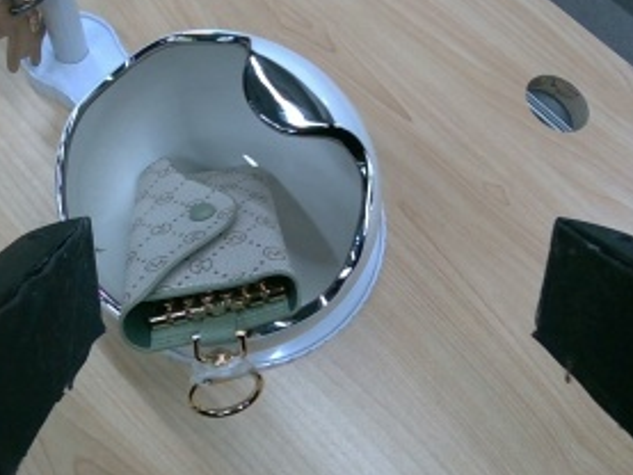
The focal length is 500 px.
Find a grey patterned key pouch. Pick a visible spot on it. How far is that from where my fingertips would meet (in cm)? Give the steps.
Where the fingertips would meet: pixel (315, 234), depth ~ 11.2 cm
Grey patterned key pouch: pixel (211, 286), depth ~ 17.1 cm
Forward = object depth - fingertip depth = 17.1 - 11.2 = 5.9 cm
Right of the fingertips ~ -3.1 cm
Down from the fingertips ~ 2.2 cm
Distance = sqrt(forward**2 + right**2 + down**2) = sqrt(5.9**2 + (-3.1)**2 + 2.2**2) = 7.0 cm
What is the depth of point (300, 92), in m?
0.182
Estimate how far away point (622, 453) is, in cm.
26.8
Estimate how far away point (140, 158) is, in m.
0.248
